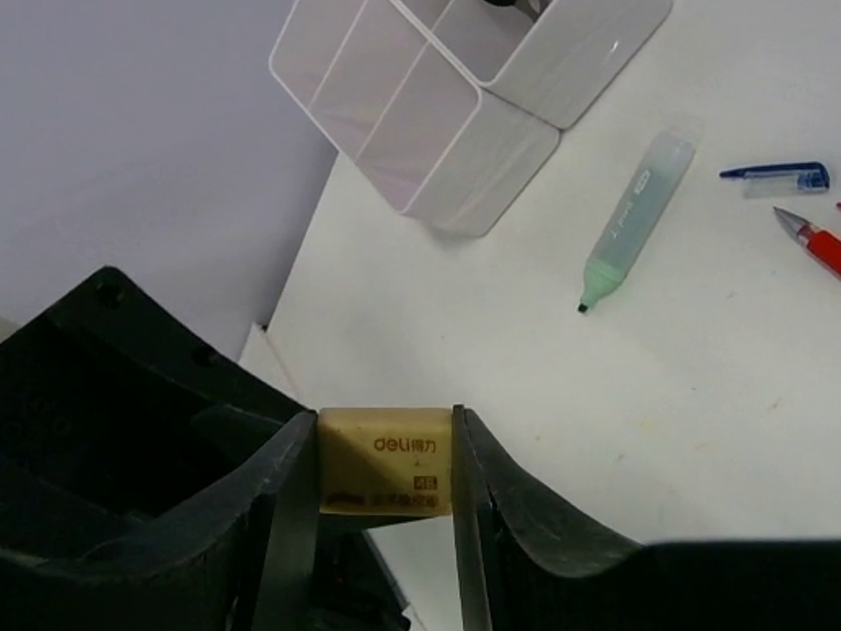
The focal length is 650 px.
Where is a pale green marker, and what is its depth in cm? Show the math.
Location: (662, 168)
Edges: (583, 312), (679, 137)
Span in the image = √((679 − 583)² + (312 − 137)²) = 200 px
True span ≈ 10.3 cm
Distance = focal length × true span ÷ span in the image = 650 × 10.3 ÷ 200 = 33.5 cm
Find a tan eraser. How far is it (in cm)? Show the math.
Location: (383, 457)
Edges: (384, 410), (384, 514)
Span in the image = 514 − 410 = 104 px
True span ≈ 2.3 cm
Distance = focal length × true span ÷ span in the image = 650 × 2.3 ÷ 104 = 14.4 cm
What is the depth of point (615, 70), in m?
0.367
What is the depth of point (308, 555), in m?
0.127
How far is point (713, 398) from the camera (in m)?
0.299
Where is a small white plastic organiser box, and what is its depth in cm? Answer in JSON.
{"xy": [442, 90], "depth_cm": 38.9}
